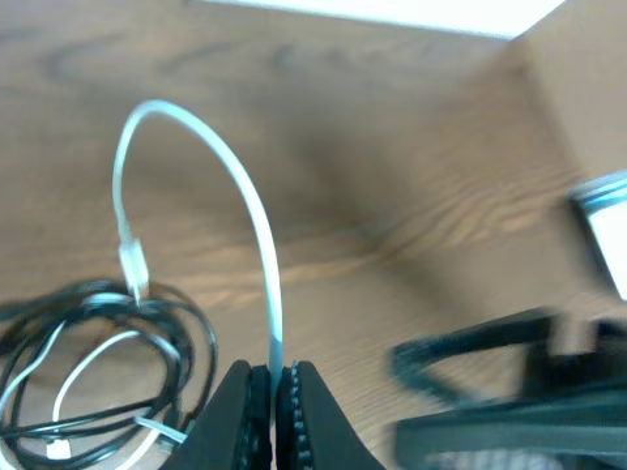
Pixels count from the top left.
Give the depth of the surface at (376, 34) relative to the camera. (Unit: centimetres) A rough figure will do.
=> 61 cm
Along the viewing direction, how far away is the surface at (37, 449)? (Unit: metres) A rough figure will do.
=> 0.27 m
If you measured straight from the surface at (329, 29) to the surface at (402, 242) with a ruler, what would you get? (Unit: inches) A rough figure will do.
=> 12 in
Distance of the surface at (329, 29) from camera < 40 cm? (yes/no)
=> No
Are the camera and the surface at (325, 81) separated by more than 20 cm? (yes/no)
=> Yes
